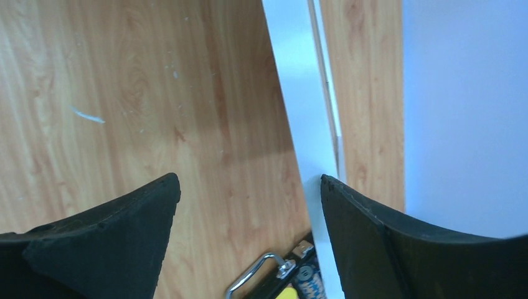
**Question:** Is the metal clip @ (x=286, y=265) located at the right of the gripper, in this picture? Yes or no?
**Answer:** Yes

**Question:** Report the distance the metal clip @ (x=286, y=265) lies ahead of the fingertips along the gripper's heading. Tell me briefly.
**Answer:** Roughly 0.044 metres.

